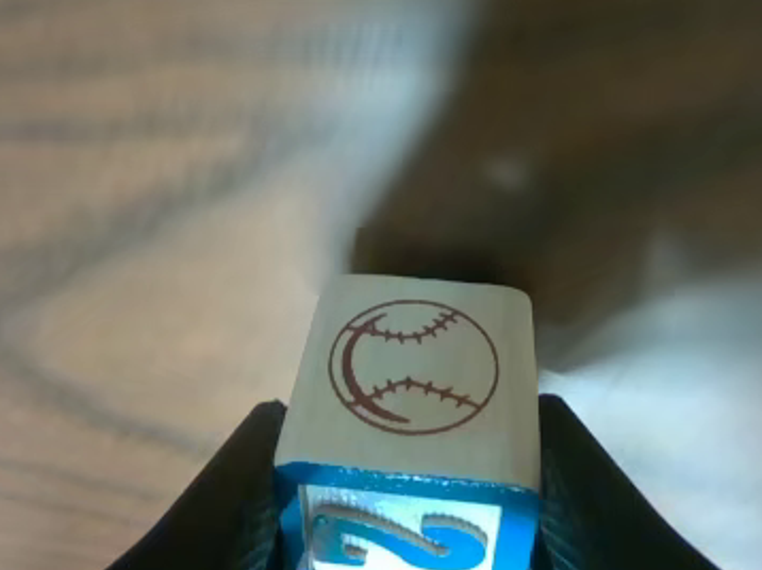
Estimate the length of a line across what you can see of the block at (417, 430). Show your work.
Real span ≈ 2.8 cm
Opposite edges: (282, 430), (537, 430)
Apparent span = 537 − 282 = 255 px
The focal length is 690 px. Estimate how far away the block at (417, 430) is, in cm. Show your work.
Distance from the camera = focal length × real span ÷ apparent span = 690 × 2.8 ÷ 255 = 7.6 cm
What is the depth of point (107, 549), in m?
0.176
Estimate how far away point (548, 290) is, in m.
0.099
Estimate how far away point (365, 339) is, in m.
0.084
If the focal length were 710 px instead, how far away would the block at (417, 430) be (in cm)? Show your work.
Distance from the camera = focal length × real span ÷ apparent span = 710 × 2.8 ÷ 255 = 7.8 cm
